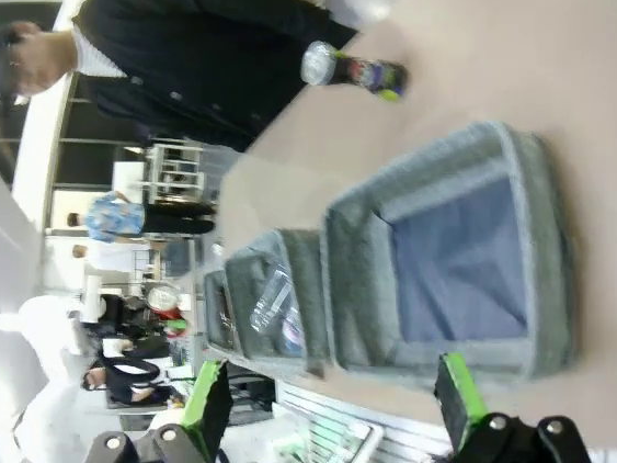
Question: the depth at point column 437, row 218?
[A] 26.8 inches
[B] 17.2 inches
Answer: B

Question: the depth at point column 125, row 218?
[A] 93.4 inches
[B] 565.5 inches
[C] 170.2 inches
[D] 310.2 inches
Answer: C

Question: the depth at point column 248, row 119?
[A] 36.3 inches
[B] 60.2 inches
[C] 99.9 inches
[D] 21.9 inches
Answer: A

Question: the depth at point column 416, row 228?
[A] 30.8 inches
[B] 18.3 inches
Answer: B

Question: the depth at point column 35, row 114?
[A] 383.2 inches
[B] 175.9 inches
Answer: B

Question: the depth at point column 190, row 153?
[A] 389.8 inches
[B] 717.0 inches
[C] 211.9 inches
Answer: C

